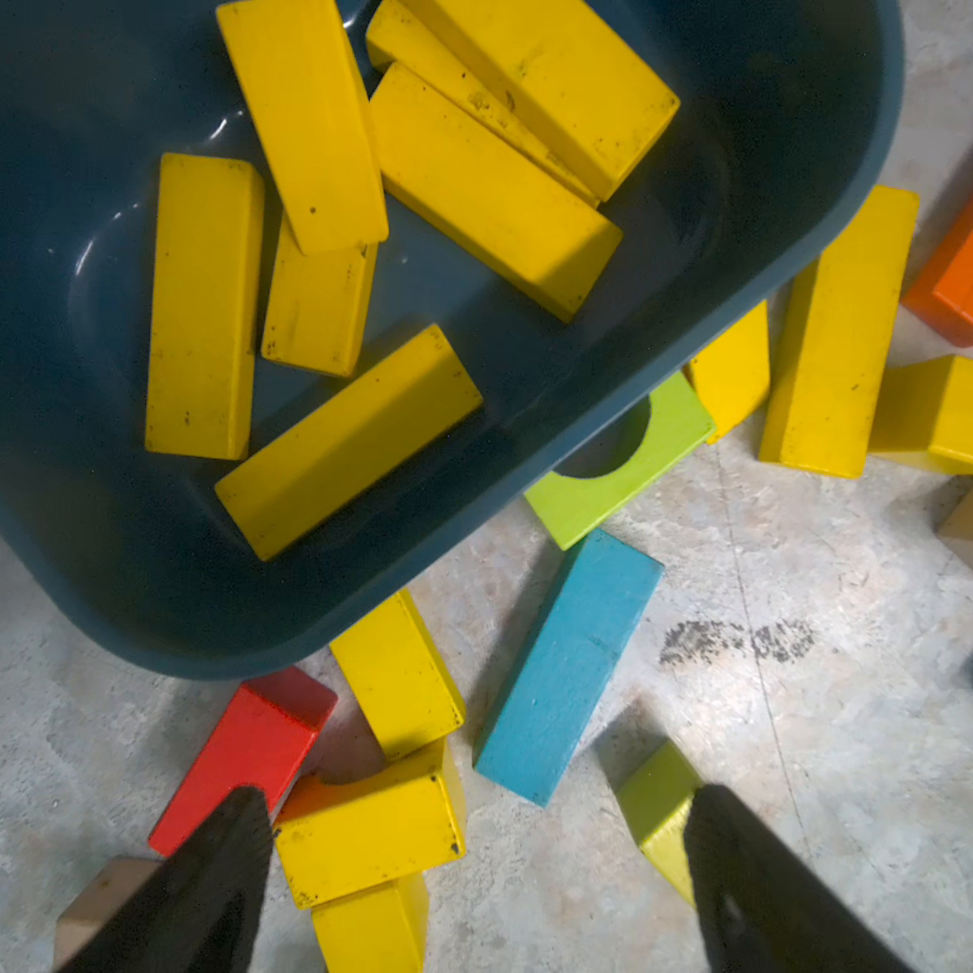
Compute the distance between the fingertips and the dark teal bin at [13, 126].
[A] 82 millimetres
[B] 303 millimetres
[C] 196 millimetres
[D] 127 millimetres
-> [C]
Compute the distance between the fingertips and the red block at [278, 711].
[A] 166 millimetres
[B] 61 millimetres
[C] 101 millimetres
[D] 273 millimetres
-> [C]
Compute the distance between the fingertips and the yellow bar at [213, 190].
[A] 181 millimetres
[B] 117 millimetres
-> [A]
